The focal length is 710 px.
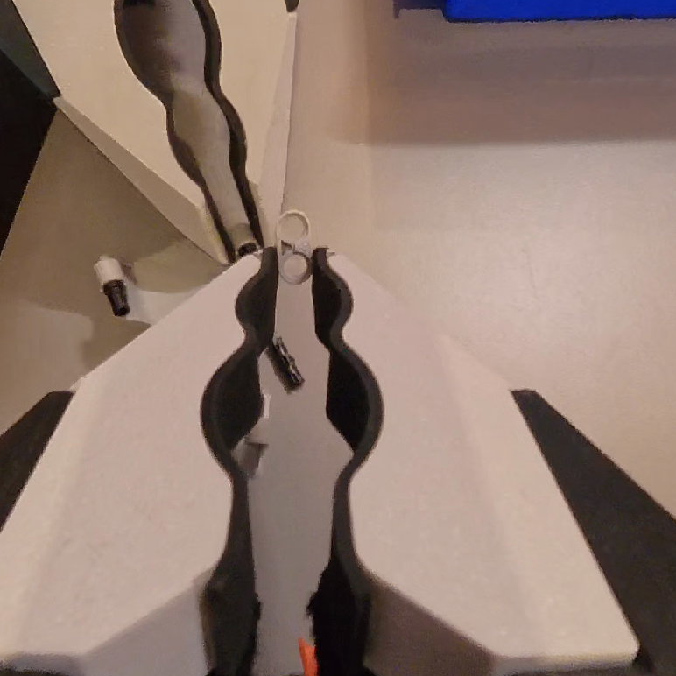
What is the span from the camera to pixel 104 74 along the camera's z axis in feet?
0.549

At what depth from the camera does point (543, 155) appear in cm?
24.8

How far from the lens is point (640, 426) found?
22.1cm

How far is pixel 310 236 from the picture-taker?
0.771 ft

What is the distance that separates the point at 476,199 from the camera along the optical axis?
0.242 m
